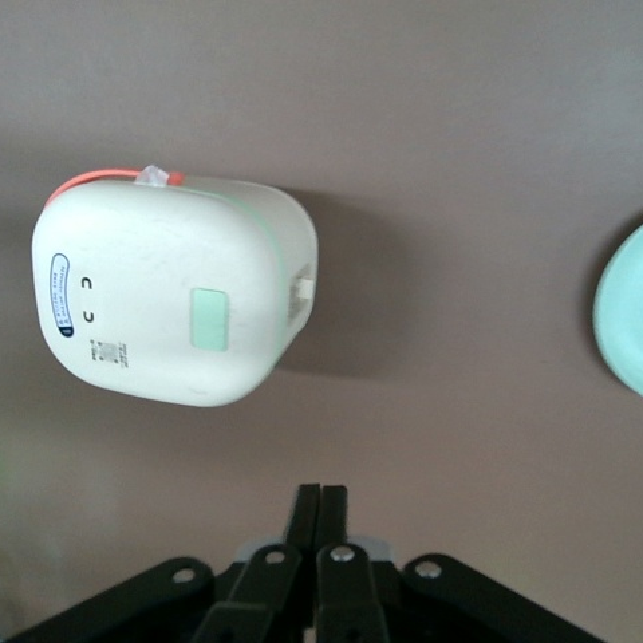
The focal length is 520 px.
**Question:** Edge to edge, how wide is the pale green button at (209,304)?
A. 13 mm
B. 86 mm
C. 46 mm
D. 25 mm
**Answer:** D

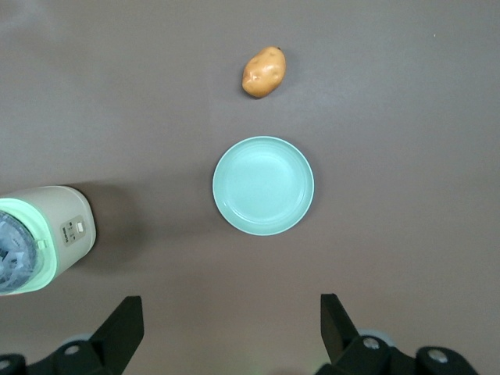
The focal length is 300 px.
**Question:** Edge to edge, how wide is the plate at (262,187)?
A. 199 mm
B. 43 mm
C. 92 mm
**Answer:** A

